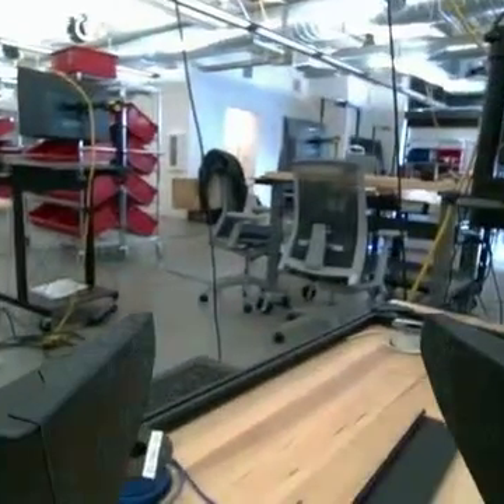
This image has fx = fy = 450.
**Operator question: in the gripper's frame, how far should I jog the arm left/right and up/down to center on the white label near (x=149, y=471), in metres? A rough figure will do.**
0.10 metres to the left, 0.23 metres down.

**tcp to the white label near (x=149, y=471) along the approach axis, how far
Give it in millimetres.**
~180 millimetres.

